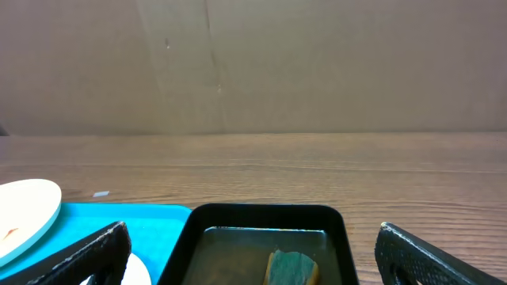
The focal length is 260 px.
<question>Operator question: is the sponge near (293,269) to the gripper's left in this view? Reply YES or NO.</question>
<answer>NO</answer>
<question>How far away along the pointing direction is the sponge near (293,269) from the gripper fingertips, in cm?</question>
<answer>Estimated 10.6 centimetres.</answer>
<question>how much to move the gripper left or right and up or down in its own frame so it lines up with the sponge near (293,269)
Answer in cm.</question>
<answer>Move the gripper 4.1 centimetres right and 14.9 centimetres down.</answer>
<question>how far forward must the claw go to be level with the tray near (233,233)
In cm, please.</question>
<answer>Approx. 18.6 centimetres.</answer>
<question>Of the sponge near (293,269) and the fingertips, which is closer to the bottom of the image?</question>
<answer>The sponge near (293,269) is nearer the bottom of the image than the fingertips.</answer>
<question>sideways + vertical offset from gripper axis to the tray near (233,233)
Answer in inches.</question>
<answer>The in-plane displacement from the gripper axis to the tray near (233,233) amounts to 1.0 inches left and 7.1 inches down.</answer>
